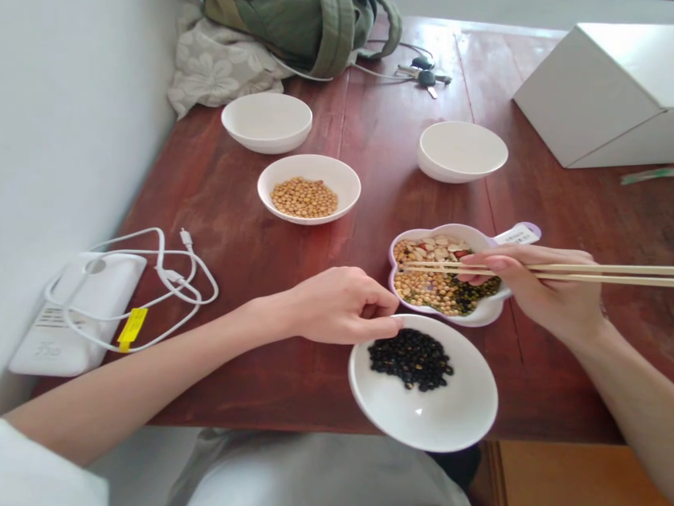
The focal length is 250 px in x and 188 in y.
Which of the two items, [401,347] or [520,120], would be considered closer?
[401,347]

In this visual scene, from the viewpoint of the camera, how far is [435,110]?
16.40 inches

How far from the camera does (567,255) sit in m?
0.21

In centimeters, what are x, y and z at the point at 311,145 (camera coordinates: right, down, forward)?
(-3.9, -22.0, 37.5)

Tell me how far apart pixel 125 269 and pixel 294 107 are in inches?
12.98

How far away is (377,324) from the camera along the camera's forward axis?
0.23 meters

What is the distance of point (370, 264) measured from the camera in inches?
12.54

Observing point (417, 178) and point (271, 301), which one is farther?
point (417, 178)

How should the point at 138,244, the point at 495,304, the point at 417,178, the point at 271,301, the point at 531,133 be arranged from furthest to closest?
the point at 531,133 → the point at 417,178 → the point at 138,244 → the point at 495,304 → the point at 271,301

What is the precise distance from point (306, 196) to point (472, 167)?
0.715 ft

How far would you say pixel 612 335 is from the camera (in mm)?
231

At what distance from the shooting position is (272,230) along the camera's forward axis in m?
0.32

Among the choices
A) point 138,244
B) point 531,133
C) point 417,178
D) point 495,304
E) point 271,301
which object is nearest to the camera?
point 271,301

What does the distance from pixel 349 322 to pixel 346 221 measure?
0.17 meters

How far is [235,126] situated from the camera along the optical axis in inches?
12.22

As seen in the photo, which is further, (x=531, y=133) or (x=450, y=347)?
(x=531, y=133)

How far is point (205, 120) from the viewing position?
0.38 meters

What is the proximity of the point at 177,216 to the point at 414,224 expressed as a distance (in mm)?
311

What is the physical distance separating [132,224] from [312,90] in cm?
40.8

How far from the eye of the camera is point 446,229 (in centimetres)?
31.5

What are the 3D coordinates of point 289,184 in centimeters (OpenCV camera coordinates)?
(-6.1, -11.8, 32.2)

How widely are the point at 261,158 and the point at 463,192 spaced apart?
1.002ft

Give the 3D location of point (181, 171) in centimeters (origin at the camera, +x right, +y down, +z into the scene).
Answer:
(-22.0, -15.4, 34.8)
